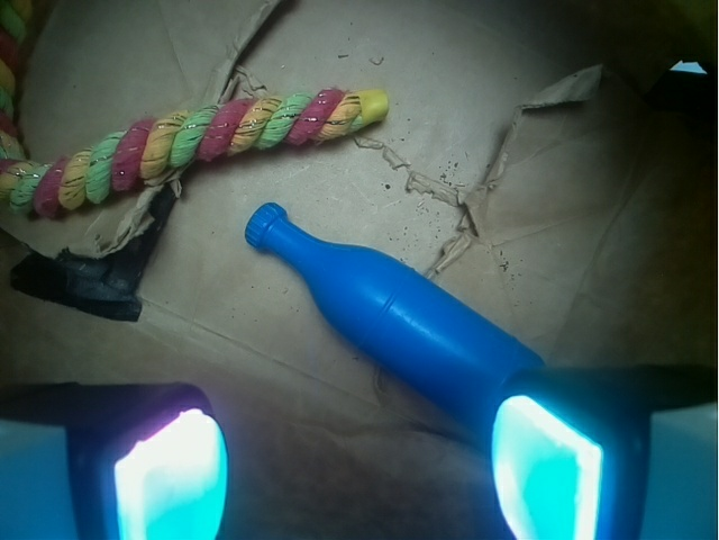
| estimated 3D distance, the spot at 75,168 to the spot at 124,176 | 1.8 centimeters |
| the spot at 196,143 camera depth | 12.2 centimeters |
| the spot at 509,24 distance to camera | 12.9 centimeters |
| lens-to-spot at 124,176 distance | 12.2 centimeters |
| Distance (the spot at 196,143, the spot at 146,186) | 2.5 centimeters |
